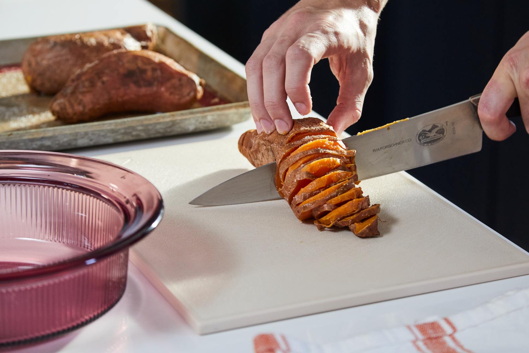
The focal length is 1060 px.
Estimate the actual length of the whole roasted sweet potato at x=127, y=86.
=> 13.7cm
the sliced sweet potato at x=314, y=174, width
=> 6.0cm
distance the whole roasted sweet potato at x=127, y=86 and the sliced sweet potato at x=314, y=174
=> 26.2cm
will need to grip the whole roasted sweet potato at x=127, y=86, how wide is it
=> 5.5cm
